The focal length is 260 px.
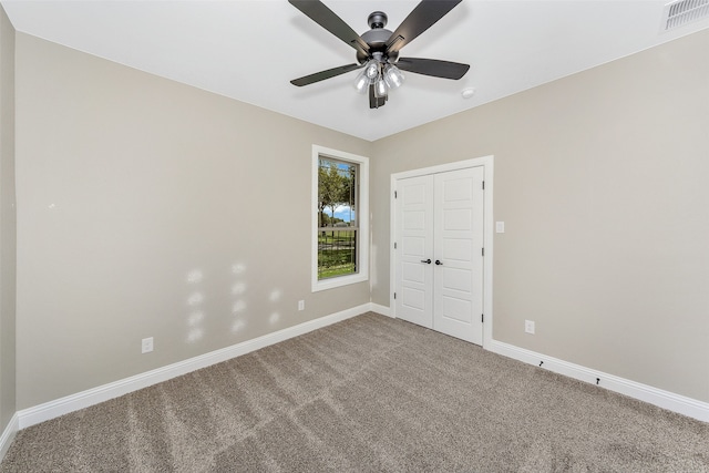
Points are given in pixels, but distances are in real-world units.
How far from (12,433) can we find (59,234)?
132 centimetres

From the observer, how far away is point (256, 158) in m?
2.97

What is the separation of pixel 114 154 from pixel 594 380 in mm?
4451

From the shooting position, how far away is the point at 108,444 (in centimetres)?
167

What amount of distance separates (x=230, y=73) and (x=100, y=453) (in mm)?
2902

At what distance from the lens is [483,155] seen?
2.96 metres

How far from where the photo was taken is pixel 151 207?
2.32 metres

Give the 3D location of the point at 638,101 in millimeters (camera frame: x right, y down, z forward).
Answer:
(2245, -1068, 2088)

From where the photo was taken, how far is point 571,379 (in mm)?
2363

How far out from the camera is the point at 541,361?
2566 mm

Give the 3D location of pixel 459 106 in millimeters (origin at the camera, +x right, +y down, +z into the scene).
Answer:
(1184, -1466, 2988)

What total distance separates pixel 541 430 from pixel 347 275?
279 centimetres

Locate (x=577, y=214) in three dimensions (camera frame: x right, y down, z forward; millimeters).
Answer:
(2005, -199, 2373)

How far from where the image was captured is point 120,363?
219 centimetres

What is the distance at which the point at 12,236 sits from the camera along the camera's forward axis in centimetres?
176

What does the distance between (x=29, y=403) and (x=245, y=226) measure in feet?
6.48

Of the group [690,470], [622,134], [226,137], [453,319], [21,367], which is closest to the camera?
[690,470]

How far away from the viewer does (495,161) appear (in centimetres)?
287

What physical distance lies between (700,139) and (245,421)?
3791 millimetres

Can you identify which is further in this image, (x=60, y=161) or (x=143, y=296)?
(x=143, y=296)

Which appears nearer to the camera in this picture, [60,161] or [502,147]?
[60,161]

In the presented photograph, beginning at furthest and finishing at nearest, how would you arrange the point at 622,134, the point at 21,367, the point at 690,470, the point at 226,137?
the point at 226,137
the point at 622,134
the point at 21,367
the point at 690,470

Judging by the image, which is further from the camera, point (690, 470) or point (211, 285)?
point (211, 285)
